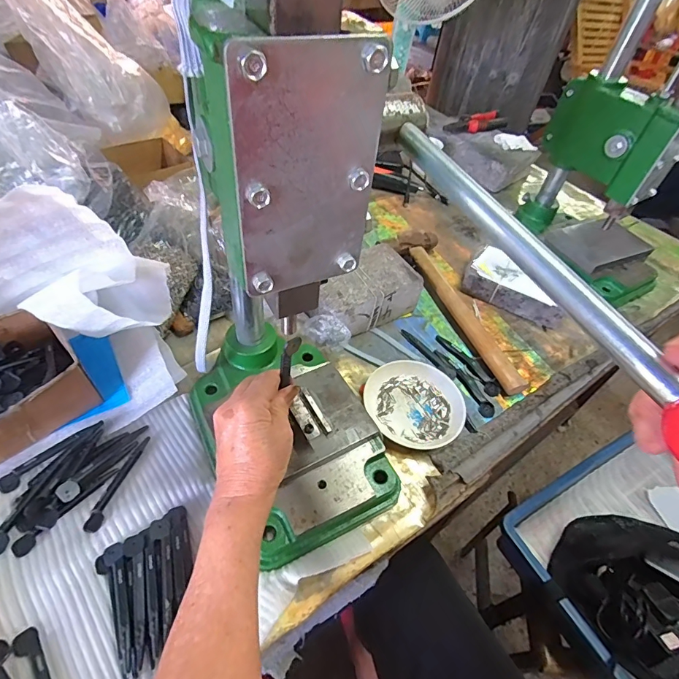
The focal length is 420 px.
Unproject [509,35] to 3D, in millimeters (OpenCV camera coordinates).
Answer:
(605, -1078, 1477)

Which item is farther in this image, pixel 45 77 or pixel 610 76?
pixel 45 77

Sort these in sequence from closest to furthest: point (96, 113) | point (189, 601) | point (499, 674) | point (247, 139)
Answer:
point (247, 139) < point (189, 601) < point (499, 674) < point (96, 113)

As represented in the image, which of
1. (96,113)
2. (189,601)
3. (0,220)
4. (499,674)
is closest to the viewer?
(189,601)

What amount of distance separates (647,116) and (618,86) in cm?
7.4

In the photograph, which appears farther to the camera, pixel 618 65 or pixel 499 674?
pixel 618 65

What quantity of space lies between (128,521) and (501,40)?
1.835 m

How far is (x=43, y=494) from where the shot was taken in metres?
0.377

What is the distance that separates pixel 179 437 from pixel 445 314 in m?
0.396

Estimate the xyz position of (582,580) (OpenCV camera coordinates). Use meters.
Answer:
(0.305, 0.302, 0.523)

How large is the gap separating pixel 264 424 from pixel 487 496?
0.848 meters

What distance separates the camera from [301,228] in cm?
23.1

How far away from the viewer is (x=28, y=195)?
0.360m

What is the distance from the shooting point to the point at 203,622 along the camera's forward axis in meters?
0.250

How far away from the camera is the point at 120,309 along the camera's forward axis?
490 mm

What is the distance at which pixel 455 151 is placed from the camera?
2.925ft

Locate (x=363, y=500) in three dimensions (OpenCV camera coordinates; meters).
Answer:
(0.023, 0.150, 0.387)

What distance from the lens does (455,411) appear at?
493mm

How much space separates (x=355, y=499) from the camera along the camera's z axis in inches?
15.18

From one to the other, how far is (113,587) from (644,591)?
618 millimetres

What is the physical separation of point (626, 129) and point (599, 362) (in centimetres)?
32.7

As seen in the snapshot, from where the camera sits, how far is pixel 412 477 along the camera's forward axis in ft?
1.446

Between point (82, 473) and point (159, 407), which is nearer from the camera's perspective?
point (82, 473)
